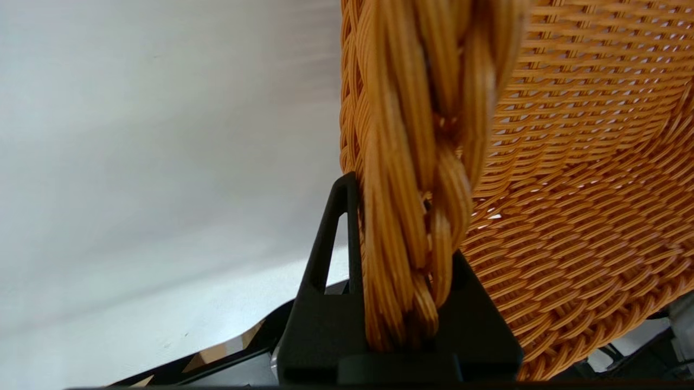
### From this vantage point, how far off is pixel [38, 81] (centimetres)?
12.1 centimeters

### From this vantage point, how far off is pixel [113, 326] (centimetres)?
20.7 centimeters

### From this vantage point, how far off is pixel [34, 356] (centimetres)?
19.9 centimeters

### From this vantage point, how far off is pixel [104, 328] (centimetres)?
20.5 centimeters

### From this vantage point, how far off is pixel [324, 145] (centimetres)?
18.3 centimeters

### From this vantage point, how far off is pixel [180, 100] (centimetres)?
14.3 centimeters

